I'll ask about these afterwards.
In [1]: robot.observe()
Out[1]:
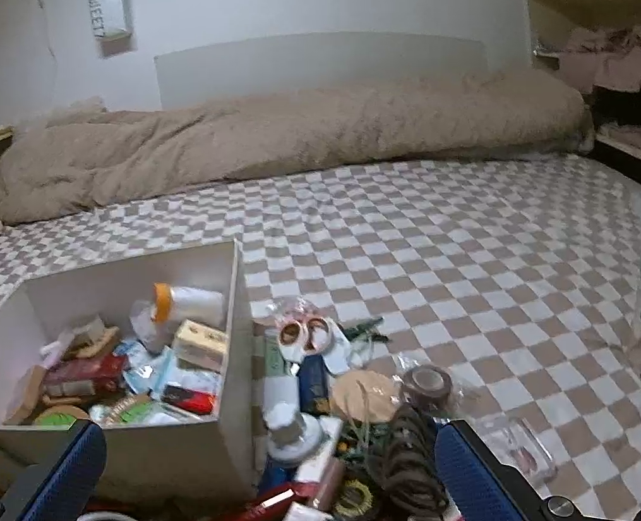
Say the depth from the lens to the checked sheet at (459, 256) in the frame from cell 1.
Roughly 0.592 m.
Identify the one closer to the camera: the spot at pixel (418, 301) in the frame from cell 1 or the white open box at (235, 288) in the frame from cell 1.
The white open box at (235, 288) in the frame from cell 1 is the nearer one.
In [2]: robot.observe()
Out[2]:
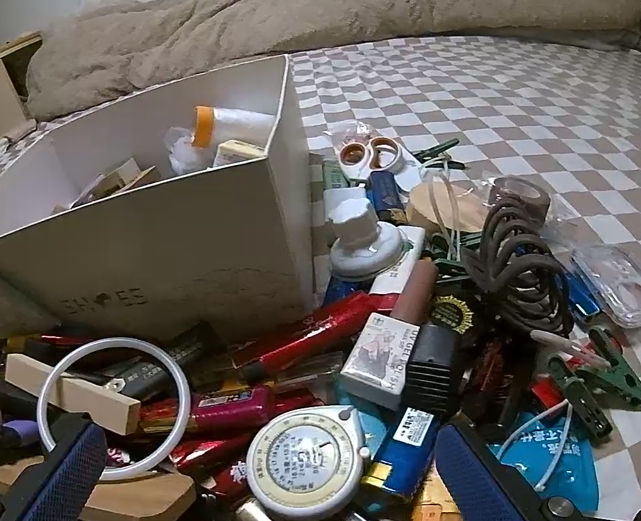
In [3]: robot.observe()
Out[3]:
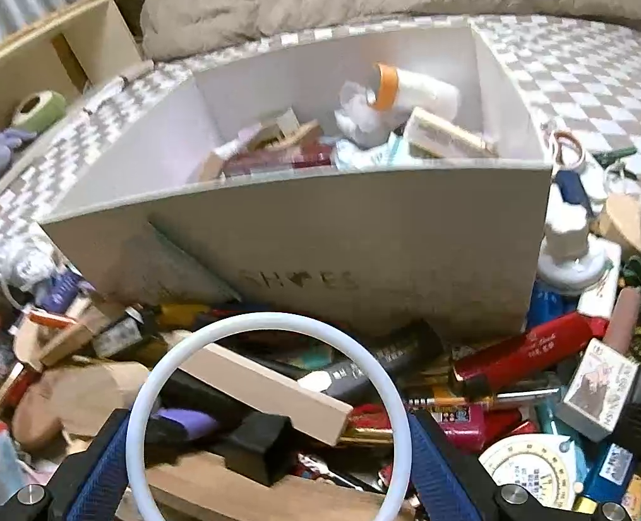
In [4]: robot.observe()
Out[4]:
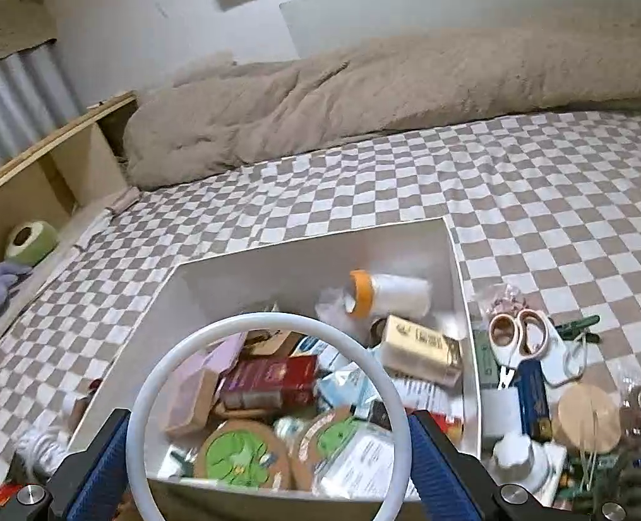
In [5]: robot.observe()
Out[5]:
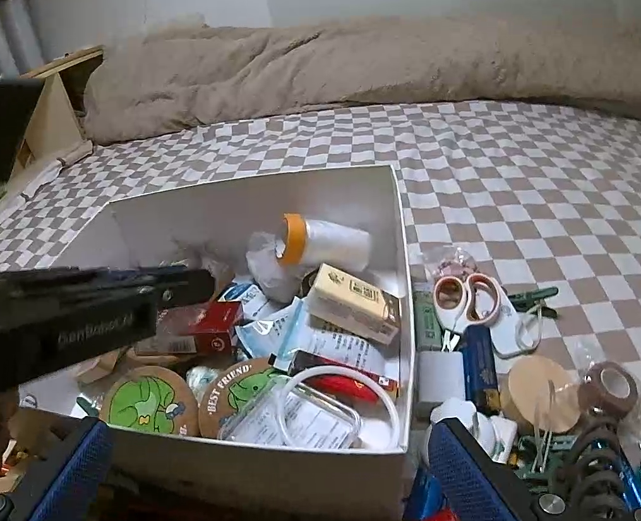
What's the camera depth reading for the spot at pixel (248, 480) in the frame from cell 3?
Around 0.151 m.
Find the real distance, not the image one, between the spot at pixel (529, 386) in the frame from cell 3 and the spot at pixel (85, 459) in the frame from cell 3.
They're about 0.189 m apart.
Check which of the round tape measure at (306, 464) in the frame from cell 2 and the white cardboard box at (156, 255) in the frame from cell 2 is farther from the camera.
The white cardboard box is further away.
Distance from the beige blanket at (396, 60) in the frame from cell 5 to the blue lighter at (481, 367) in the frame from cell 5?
My estimate is 0.802 m.
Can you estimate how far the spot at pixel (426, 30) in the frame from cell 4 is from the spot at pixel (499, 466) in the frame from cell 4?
That's roughly 1.191 m.
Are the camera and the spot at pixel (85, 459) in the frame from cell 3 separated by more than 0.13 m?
No.
